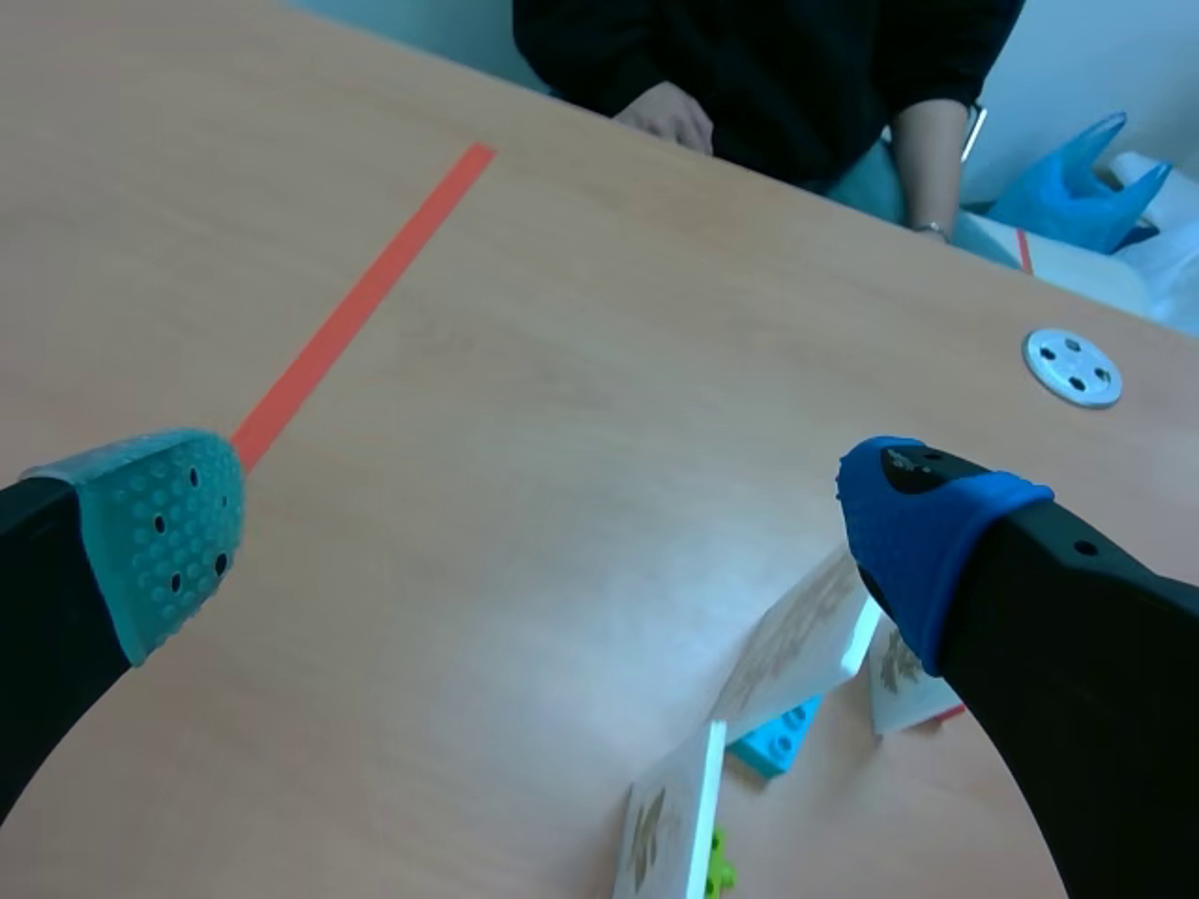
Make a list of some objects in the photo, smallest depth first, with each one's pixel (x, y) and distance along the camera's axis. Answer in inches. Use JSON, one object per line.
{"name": "blue toy brick", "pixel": [770, 750], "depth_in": 12.7}
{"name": "red tape strip", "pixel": [257, 431], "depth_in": 15.0}
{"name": "white disc with holes", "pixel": [1068, 364], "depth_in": 21.3}
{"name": "blue plastic bag", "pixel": [1061, 197], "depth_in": 63.1}

